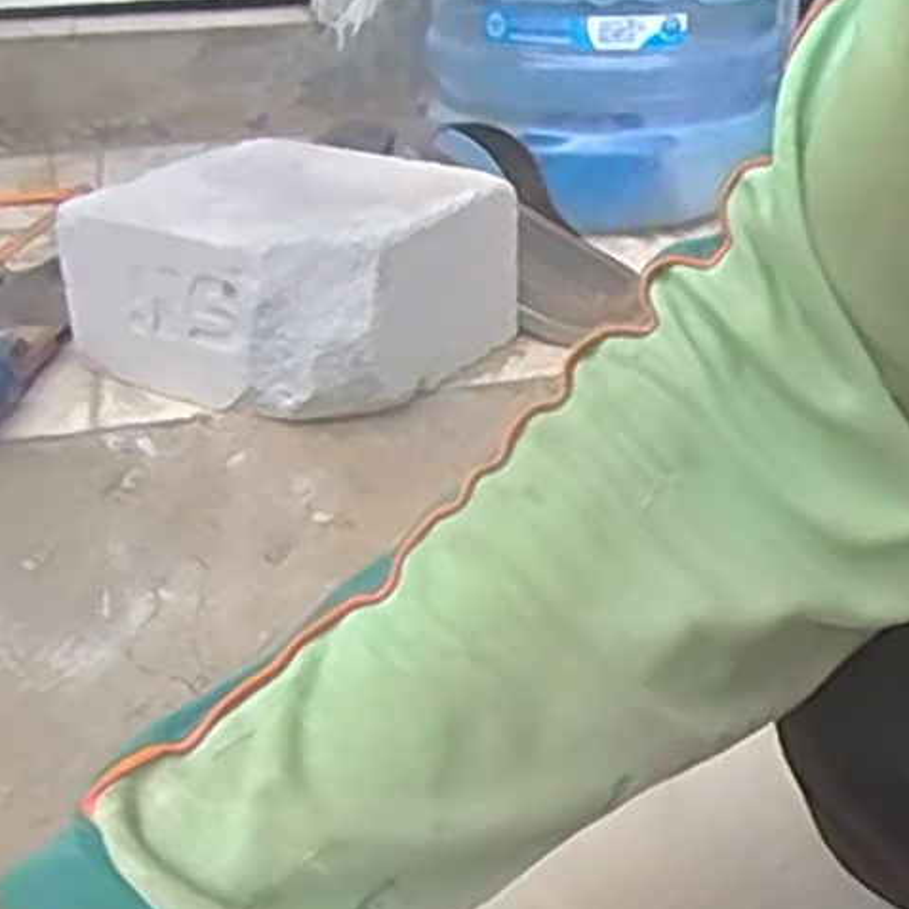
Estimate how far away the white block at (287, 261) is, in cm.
77.8
